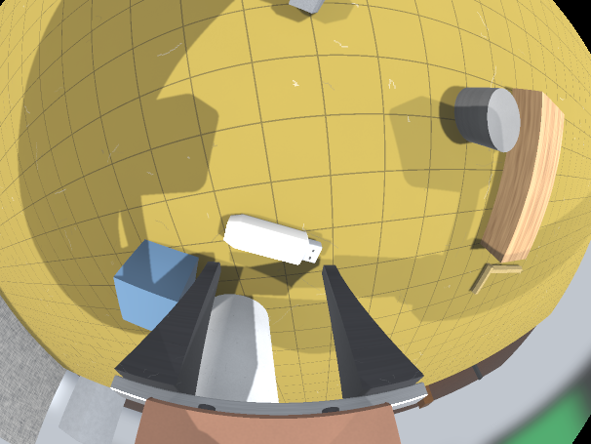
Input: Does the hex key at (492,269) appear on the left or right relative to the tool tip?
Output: Right for the hex key at (492,269).
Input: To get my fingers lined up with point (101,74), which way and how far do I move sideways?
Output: I'd say 0.091 meters to the left.
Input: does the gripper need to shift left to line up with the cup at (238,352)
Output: Yes.
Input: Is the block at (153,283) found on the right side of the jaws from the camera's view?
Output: No.
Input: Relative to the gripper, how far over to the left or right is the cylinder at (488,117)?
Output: Probably 0.099 meters to the right.
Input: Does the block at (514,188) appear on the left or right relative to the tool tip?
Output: Right, as far as I can tell.
